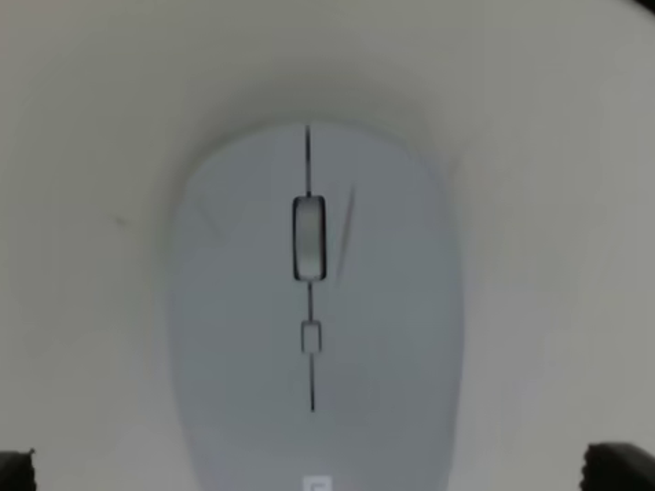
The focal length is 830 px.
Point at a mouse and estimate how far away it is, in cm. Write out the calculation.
Location: (314, 304)
Opposite edges: (169, 352), (461, 352)
Size in pixels = 461 - 169 = 292 px
True size ~ 6.4 cm
Distance = focal length * true size / size in pixels = 830 * 6.4 / 292 = 18.2 cm
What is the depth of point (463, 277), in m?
0.179
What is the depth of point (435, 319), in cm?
17.9
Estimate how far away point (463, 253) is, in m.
0.178
